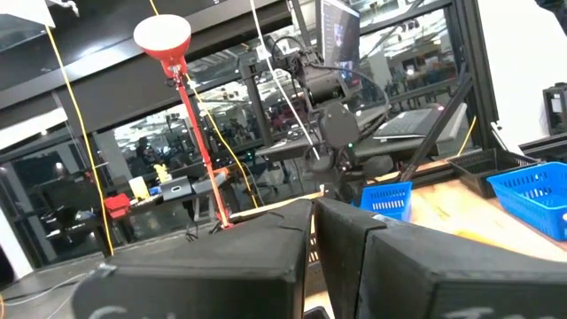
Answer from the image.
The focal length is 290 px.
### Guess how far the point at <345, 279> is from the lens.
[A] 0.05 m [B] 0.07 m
[B] 0.07 m

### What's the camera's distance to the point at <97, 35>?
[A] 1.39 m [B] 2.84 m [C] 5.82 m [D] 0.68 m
[B] 2.84 m

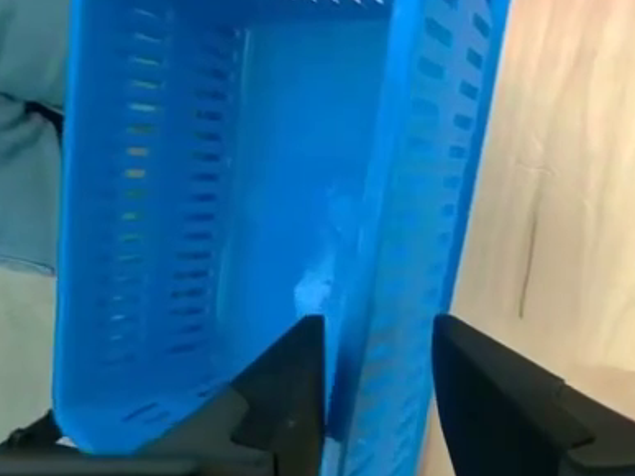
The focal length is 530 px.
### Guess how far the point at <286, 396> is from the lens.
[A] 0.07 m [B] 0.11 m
[A] 0.07 m

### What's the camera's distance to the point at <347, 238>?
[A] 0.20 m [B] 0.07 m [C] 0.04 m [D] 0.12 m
[A] 0.20 m

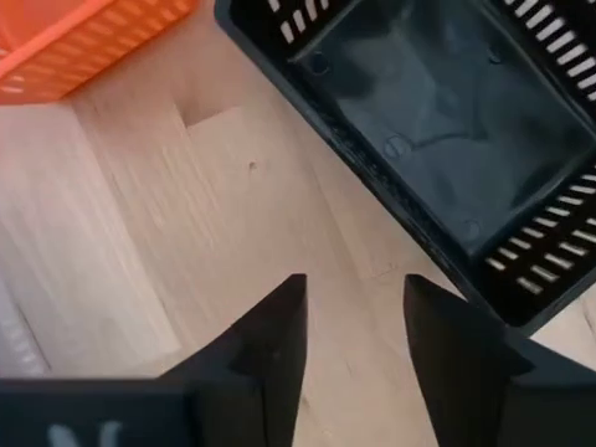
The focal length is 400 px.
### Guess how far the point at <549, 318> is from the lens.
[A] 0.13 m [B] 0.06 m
[A] 0.13 m

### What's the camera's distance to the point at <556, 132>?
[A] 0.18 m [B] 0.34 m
[A] 0.18 m

